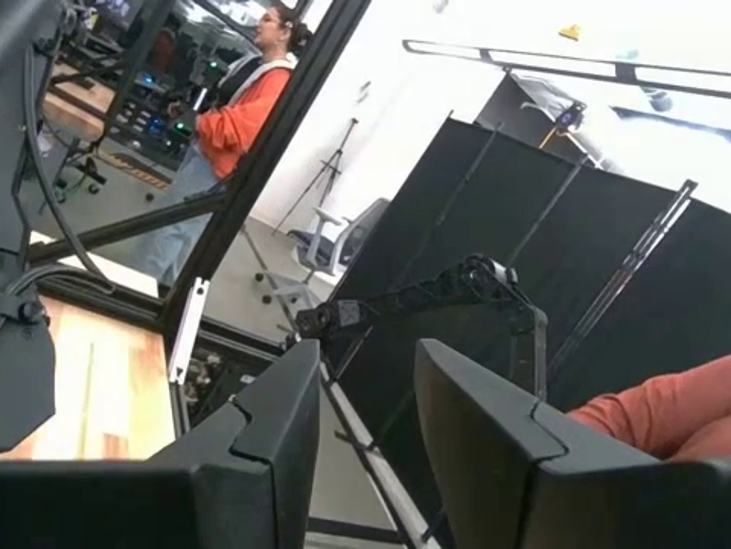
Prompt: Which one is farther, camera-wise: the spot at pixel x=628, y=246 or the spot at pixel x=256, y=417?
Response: The more distant is the spot at pixel x=628, y=246.

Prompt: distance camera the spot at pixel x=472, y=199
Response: 279 centimetres, roughly.

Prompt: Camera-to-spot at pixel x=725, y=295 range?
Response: I'd estimate 175 centimetres.

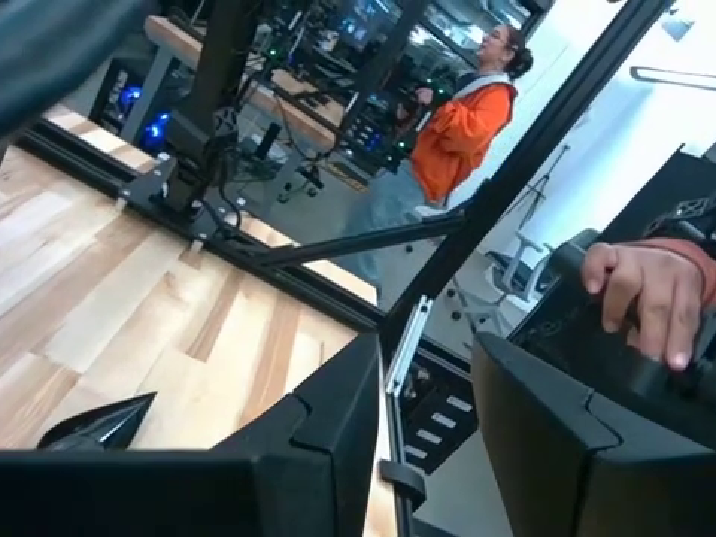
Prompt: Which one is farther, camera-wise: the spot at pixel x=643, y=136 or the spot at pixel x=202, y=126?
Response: The more distant is the spot at pixel x=643, y=136.

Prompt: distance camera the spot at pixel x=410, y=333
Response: 69 centimetres, roughly.

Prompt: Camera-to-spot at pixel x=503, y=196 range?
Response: I'd estimate 64 centimetres.

